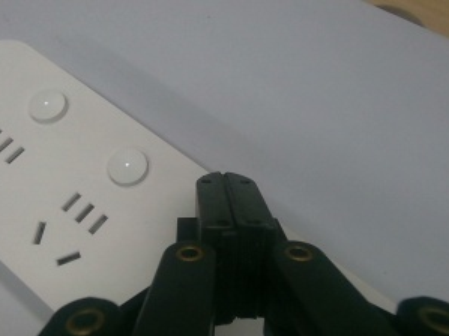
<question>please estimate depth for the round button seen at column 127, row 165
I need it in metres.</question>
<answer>0.116m</answer>
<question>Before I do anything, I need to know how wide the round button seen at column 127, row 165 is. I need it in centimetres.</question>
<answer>1.4cm</answer>
